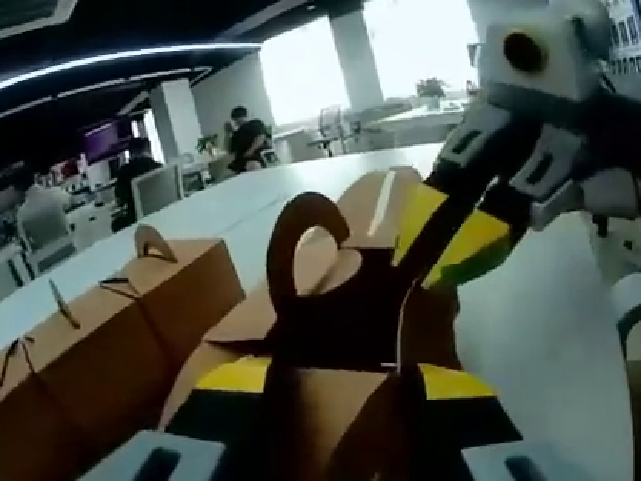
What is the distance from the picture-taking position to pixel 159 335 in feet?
0.70

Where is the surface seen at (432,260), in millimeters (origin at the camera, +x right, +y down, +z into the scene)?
(56, 11, 156)

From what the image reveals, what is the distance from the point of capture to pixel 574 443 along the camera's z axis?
10.2 cm

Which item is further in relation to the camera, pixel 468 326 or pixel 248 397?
pixel 468 326

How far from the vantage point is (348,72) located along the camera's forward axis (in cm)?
440.1

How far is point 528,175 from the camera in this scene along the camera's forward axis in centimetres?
13.9

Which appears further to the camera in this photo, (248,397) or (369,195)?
(369,195)

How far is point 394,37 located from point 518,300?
15.550 feet

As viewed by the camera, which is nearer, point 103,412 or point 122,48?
point 103,412

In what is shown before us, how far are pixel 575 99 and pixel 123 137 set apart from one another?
10.889 feet

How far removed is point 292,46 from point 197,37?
1576 millimetres

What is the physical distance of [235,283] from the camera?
0.943ft

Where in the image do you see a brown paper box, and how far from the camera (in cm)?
(329, 434), 8.8 cm

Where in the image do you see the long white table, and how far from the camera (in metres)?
[544,314], 0.197 metres

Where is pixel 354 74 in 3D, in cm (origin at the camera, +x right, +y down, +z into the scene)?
(48.5, -246.2, 436.7)

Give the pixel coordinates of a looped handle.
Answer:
[302, 252]

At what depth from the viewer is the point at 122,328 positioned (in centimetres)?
18.9

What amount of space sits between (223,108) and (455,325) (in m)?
6.13

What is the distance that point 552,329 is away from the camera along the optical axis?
0.592ft

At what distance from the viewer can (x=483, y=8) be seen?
10.015 ft
